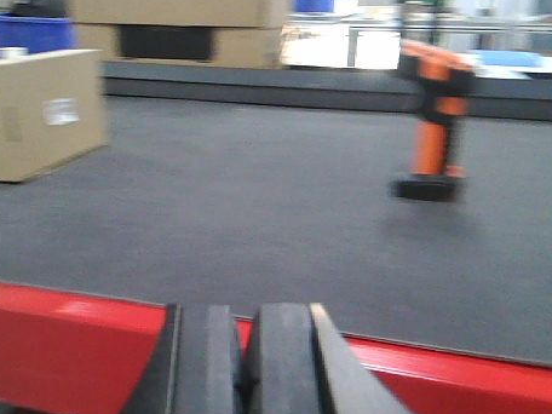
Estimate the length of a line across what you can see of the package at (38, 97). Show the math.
Physical size ≈ 14.9 cm
Opposite edges: (33, 55), (48, 169)
Size in pixels = √((48 - 33)² + (169 - 55)²) = 115 px
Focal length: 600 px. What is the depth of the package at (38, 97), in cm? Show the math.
Distance from the camera = focal length × physical size / size in pixels = 600 × 14.9 / 115 = 77.7 cm
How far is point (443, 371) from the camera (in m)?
0.387
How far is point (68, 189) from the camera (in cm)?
72.5
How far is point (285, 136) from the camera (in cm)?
101.8
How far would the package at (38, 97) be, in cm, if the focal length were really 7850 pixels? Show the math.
Distance from the camera = focal length × physical size / size in pixels = 7850 × 14.9 / 115 = 1017.1 cm
